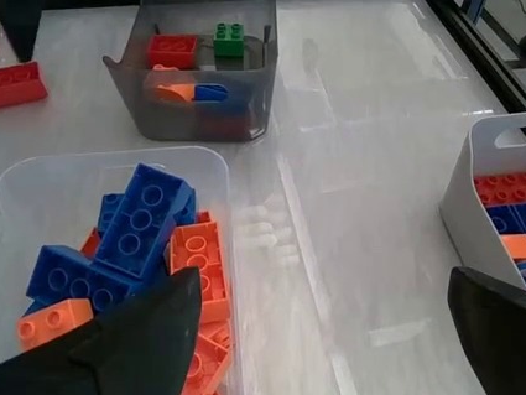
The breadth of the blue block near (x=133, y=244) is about 36 millimeters.
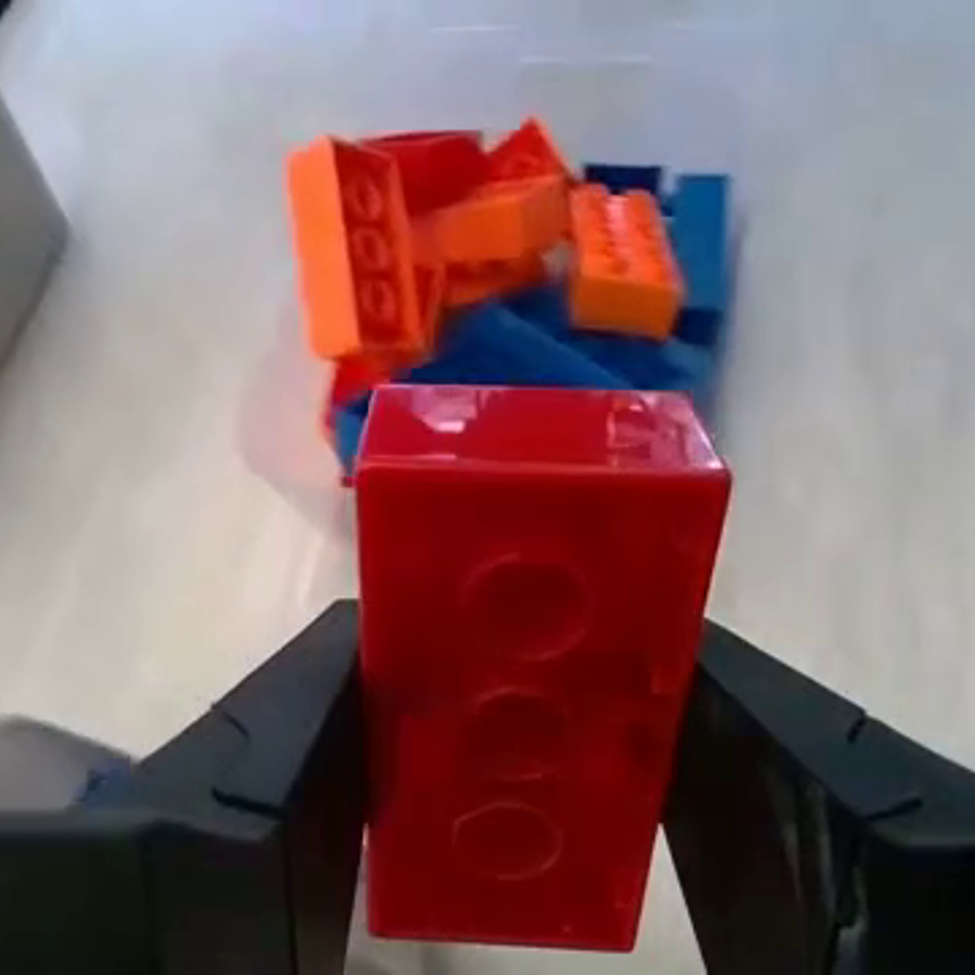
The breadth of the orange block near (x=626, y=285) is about 33 millimeters.
